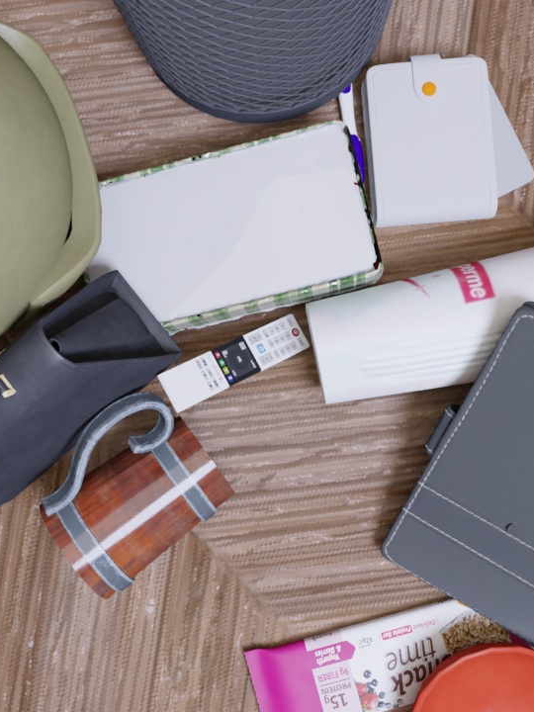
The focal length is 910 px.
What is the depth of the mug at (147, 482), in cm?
60.7
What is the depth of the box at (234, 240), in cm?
63.5
